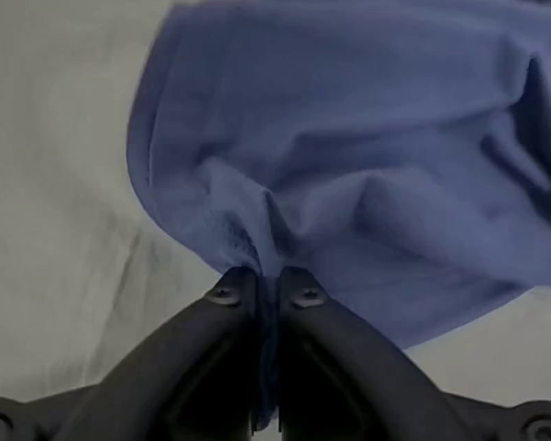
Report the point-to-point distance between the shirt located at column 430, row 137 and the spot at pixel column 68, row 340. Approximately 0.17 metres
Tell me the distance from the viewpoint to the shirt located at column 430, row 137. Approximately 0.17 metres
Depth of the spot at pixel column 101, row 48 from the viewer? Approximately 0.16 metres
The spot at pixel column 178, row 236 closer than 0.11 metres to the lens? No
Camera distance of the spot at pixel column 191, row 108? Approximately 0.16 metres
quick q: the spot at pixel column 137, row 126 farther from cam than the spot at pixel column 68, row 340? Yes
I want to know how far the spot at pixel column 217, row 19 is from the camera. Approximately 0.16 metres
